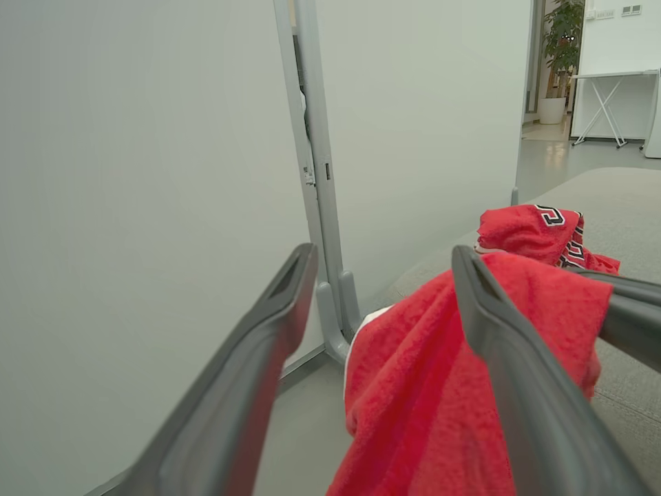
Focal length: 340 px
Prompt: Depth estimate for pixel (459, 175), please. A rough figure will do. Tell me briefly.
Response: Roughly 1031 mm from the viewpoint.

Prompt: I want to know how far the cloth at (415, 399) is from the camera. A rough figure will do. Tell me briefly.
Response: About 140 mm from the camera.

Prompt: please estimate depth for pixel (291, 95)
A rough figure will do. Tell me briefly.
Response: Approximately 626 mm.

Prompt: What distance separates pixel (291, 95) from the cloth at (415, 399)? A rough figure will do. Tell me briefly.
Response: Around 606 mm, point to point.

